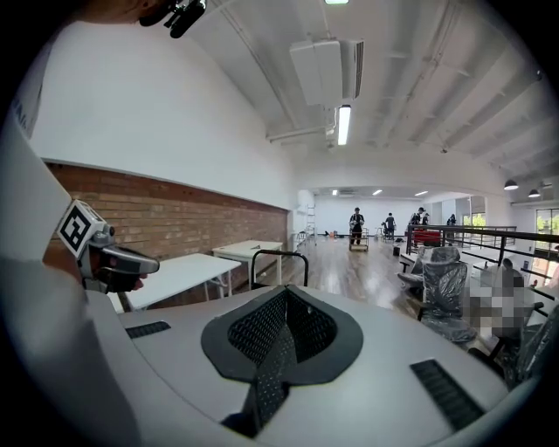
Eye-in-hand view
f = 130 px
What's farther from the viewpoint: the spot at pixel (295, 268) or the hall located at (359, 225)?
the hall located at (359, 225)
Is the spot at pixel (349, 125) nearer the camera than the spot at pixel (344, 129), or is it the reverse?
the spot at pixel (344, 129)
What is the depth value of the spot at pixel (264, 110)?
6.4 ft
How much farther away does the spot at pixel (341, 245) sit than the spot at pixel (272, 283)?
9.9 ft
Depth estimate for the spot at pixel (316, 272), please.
8.6 ft
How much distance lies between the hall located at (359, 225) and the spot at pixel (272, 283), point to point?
11.8 ft
